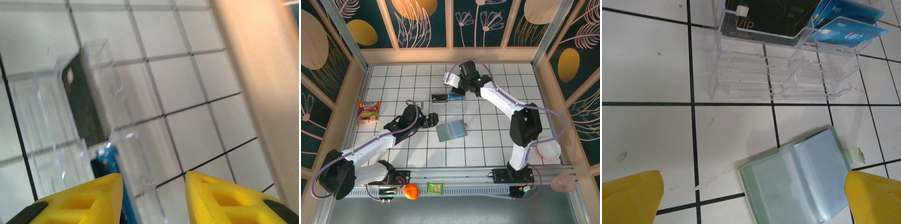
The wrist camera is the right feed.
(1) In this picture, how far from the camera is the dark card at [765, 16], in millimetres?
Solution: ~171 millimetres
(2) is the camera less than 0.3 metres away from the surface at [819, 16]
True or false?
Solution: true
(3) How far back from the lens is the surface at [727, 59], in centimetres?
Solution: ~22.7 centimetres
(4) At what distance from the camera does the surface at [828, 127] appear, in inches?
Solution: ~10.6 inches
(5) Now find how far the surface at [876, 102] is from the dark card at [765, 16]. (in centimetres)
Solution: ~27.8 centimetres
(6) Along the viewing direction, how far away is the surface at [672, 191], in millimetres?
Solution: ~170 millimetres
